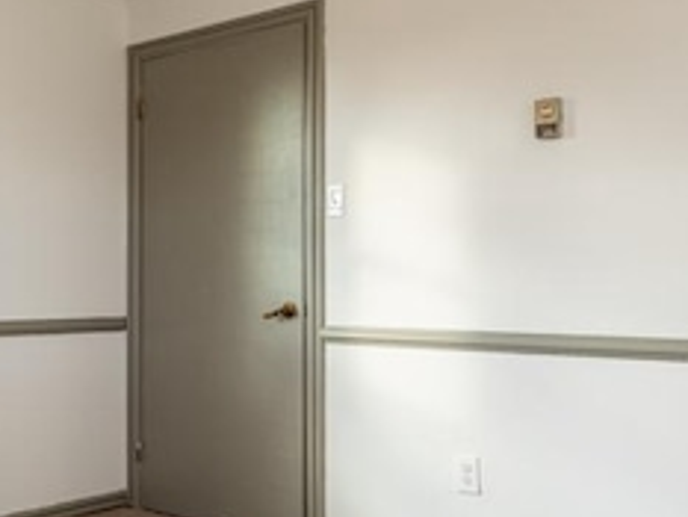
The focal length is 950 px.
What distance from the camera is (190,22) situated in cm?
422

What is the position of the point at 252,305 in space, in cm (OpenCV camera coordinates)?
(-39, 20, 395)

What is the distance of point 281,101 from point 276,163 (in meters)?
0.25

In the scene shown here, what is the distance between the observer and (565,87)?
3.29 m

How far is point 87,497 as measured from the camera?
4.09 metres

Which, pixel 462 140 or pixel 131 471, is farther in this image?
pixel 131 471

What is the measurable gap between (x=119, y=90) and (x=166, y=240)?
76cm

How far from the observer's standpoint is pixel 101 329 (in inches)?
166

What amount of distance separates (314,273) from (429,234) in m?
0.50

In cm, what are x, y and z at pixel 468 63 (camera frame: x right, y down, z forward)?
(40, -66, 348)

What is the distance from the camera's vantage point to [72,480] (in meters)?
4.03

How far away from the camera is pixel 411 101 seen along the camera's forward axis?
3585 millimetres

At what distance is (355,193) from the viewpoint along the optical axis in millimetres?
3690

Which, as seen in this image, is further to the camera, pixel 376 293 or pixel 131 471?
pixel 131 471

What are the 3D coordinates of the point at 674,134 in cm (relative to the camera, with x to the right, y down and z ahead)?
(95, -35, 309)

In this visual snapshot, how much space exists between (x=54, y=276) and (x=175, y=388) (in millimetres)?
734

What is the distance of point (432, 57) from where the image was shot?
3553mm

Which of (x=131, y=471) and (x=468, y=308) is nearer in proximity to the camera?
(x=468, y=308)

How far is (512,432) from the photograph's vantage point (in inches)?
130

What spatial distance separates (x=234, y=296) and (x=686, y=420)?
70.0 inches

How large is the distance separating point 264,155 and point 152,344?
1.03 meters
